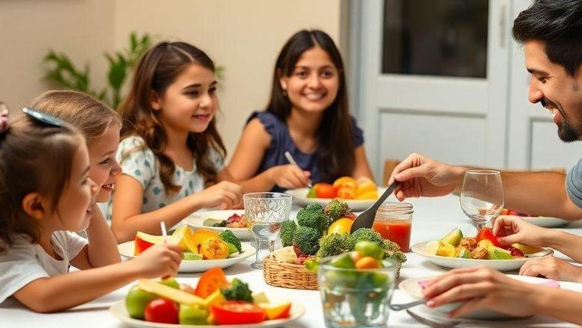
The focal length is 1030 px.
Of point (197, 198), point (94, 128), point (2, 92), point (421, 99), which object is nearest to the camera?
point (94, 128)

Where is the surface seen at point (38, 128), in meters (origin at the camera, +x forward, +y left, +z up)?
(1.73, 0.42, 0.06)

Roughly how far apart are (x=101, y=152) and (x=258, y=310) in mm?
702

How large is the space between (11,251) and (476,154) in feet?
11.3

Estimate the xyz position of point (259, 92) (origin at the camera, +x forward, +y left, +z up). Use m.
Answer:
(5.01, 0.15, 0.35)

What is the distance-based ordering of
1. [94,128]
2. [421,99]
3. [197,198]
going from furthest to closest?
[421,99] > [197,198] > [94,128]

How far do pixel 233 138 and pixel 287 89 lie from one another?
1335 millimetres

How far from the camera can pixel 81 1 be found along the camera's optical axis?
15.6 feet

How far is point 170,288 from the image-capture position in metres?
1.62

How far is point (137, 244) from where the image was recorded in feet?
6.98

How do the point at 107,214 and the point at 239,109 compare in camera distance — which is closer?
the point at 107,214

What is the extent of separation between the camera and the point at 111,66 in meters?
4.83

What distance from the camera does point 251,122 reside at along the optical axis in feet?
12.3

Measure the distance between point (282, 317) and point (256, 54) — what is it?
348cm

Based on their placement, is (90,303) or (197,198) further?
(197,198)

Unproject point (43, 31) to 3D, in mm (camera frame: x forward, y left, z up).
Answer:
(4428, 1050, 560)

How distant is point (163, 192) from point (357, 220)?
98 cm

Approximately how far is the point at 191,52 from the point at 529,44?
1194mm

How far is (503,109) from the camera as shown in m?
4.84

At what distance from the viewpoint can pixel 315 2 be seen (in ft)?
16.0

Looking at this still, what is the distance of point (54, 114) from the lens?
2.14 meters

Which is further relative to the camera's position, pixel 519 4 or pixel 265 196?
pixel 519 4

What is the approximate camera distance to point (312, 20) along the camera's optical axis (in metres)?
4.87
